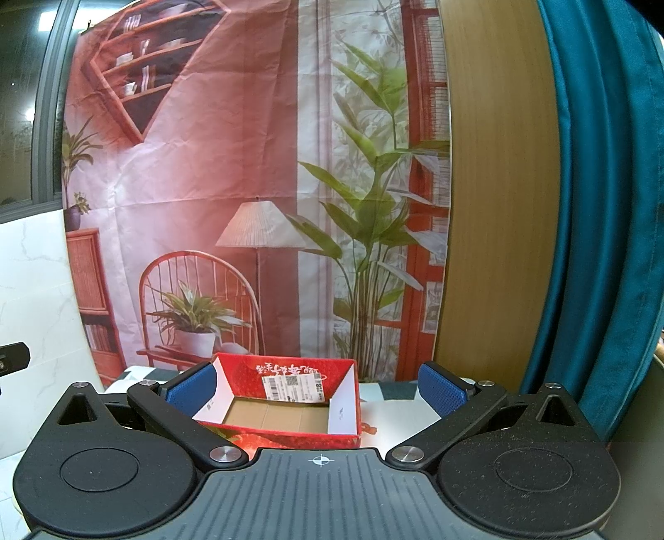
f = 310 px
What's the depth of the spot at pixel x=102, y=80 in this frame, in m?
0.695 metres
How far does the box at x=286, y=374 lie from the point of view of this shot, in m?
0.694 metres
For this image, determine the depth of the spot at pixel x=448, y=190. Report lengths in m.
0.762 metres
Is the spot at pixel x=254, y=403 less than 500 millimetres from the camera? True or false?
false
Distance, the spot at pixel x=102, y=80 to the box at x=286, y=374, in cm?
115.2 centimetres
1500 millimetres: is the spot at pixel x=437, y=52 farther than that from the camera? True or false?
false
